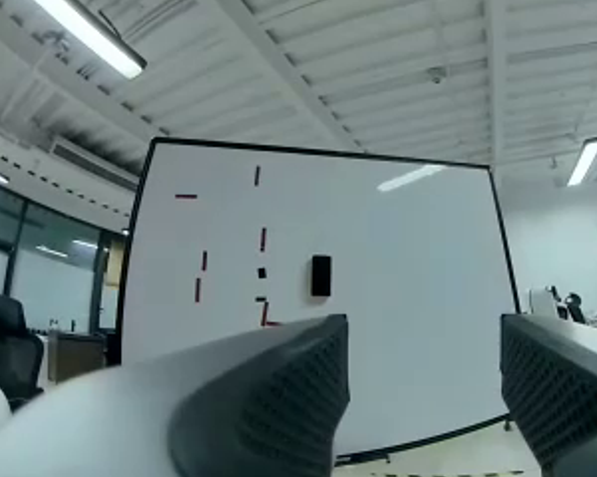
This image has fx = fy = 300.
**between the point at 235,128 and the point at 540,34 which is further from camera
Reply in plain English.**
Of the point at 235,128 and the point at 540,34, the one sitting further away is the point at 235,128.

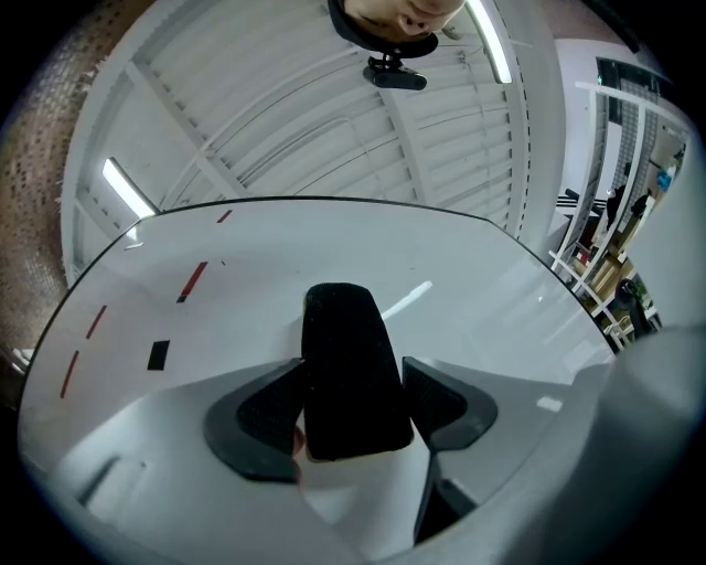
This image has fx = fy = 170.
**between the point at 239,161 and the point at 245,319 which is further from camera
Reply in plain English.**
Of the point at 239,161 and the point at 245,319, the one sitting further away is the point at 239,161.

